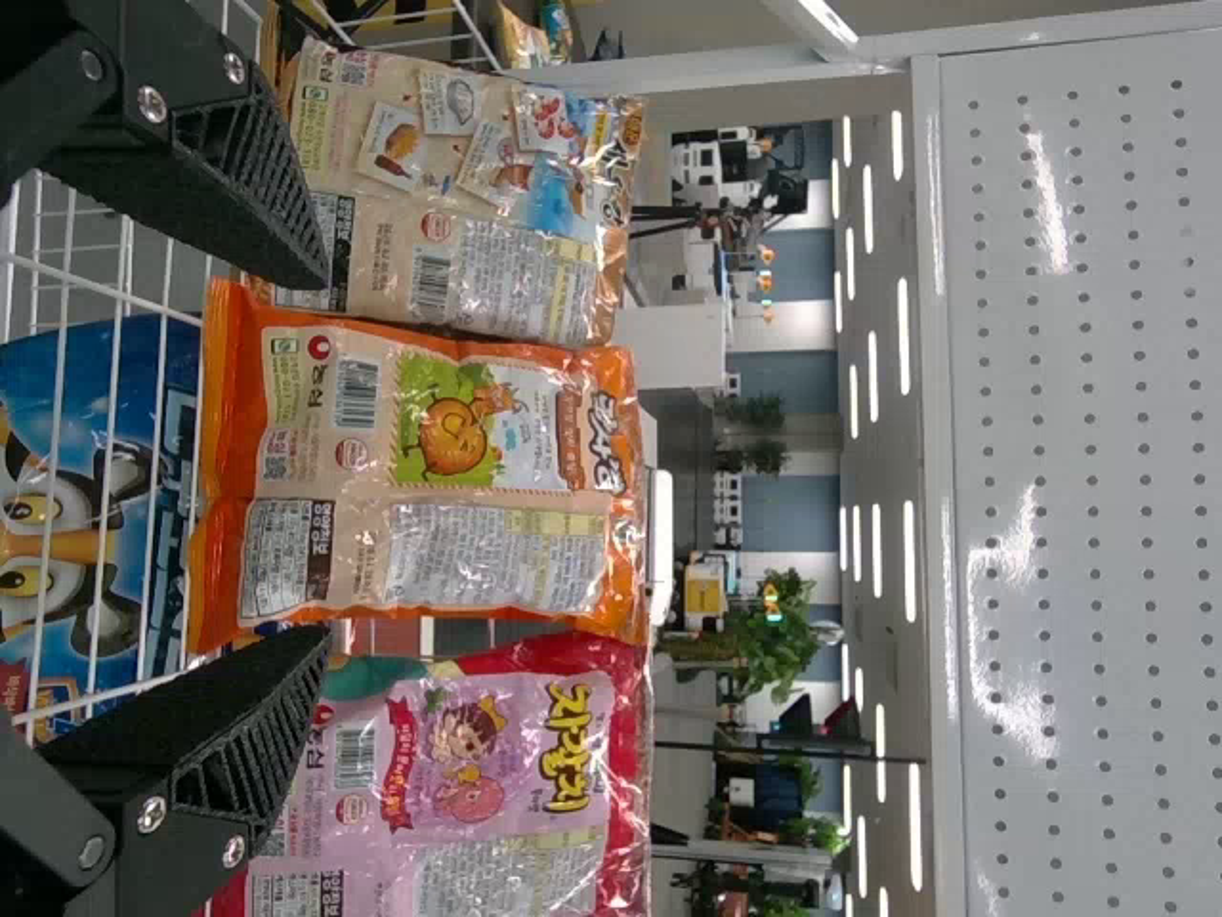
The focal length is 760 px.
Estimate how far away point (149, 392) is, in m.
0.41
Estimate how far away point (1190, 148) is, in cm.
37.7
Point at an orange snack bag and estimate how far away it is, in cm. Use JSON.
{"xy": [392, 472], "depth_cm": 36.2}
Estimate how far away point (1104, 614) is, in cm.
37.5
